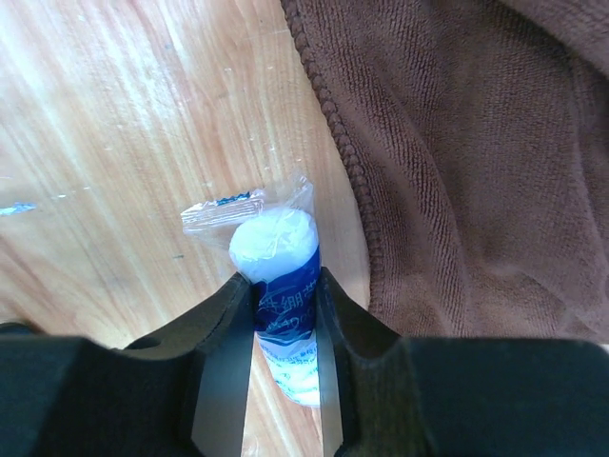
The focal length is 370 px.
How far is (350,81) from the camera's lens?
0.370 feet

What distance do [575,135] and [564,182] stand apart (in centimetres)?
1.5

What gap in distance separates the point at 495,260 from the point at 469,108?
0.200 feet

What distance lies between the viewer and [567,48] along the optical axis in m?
0.098

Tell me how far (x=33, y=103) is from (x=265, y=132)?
0.074 m

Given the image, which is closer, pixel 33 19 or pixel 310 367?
pixel 33 19

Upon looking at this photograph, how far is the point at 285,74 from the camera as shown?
120 mm

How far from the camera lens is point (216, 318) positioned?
0.091 m

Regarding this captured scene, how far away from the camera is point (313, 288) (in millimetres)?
132

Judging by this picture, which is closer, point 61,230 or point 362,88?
point 362,88

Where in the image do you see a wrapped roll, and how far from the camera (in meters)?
(278, 252), 0.122 meters

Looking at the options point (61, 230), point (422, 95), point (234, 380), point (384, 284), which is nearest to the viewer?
point (234, 380)

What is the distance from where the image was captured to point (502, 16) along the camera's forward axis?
0.323ft

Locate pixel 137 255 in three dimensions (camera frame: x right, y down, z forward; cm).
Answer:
(-6.8, 1.2, 15.2)

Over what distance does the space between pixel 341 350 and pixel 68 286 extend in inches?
5.45

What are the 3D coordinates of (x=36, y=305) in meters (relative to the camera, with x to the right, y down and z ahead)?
(-0.117, 0.035, 0.161)

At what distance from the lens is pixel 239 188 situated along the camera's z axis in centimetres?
14.0

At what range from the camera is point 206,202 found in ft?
0.466
